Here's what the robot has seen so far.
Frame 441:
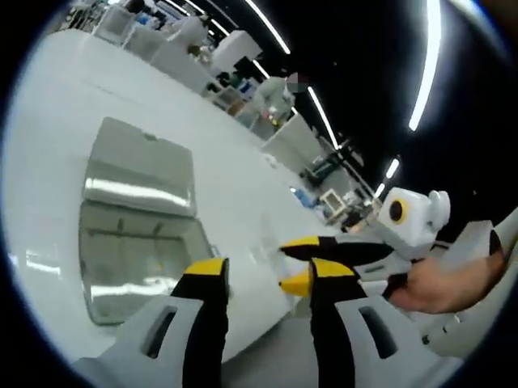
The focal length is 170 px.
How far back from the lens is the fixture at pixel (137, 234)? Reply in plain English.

Around 16.8 centimetres.

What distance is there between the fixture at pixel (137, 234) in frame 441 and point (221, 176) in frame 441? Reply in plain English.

Somewhere around 32.0 centimetres.

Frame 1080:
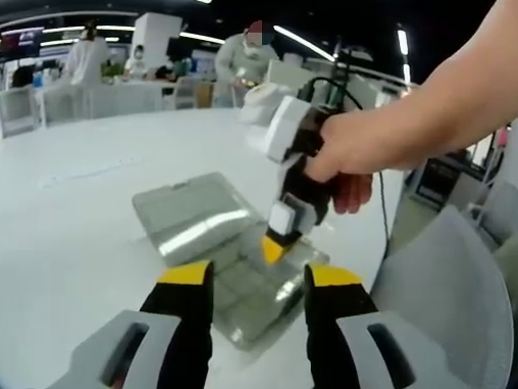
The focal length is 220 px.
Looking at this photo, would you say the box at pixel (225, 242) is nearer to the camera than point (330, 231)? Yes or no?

yes

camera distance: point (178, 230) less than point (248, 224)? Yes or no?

yes

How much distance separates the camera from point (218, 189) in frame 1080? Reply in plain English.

Estimated at 35.4 centimetres.

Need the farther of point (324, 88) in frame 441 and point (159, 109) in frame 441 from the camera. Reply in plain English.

The farther one is point (324, 88) in frame 441.

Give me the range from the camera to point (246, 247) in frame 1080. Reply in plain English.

Point (246, 247) in frame 1080 sits about 31.6 centimetres away.

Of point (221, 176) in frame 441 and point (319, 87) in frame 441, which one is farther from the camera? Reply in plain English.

Point (319, 87) in frame 441 lies farther out.

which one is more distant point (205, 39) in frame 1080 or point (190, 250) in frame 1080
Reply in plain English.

Point (205, 39) in frame 1080, I'd say.

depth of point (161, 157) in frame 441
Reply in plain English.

The depth is 21.8 centimetres.

